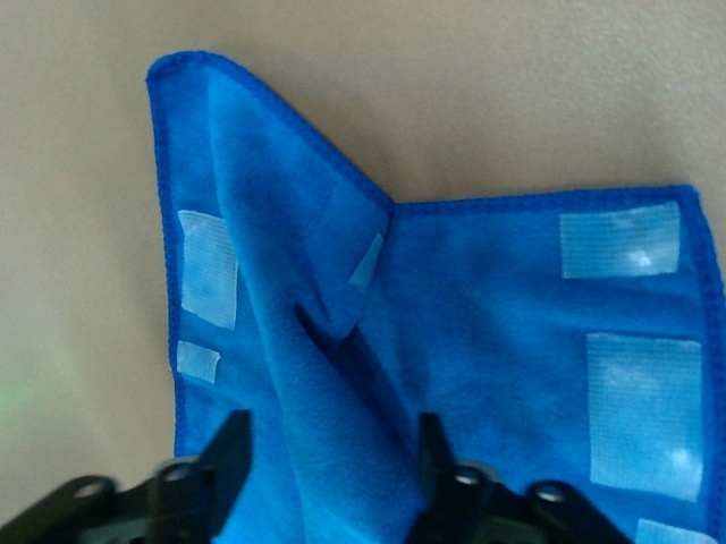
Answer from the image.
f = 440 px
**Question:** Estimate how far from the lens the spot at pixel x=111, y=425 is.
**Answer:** 9.8 in

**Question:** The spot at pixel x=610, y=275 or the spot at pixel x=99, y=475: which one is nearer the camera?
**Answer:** the spot at pixel x=610, y=275

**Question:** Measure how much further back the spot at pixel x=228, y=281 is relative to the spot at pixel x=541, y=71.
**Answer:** 2.3 in

